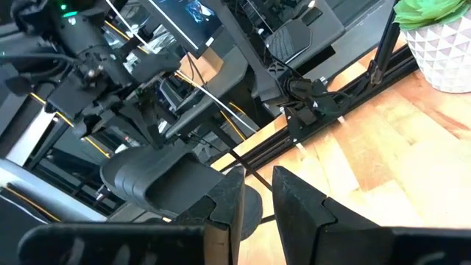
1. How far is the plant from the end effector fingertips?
36.3 cm
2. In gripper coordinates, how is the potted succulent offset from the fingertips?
Right: 24.7 cm, up: 9.0 cm, forward: 24.6 cm
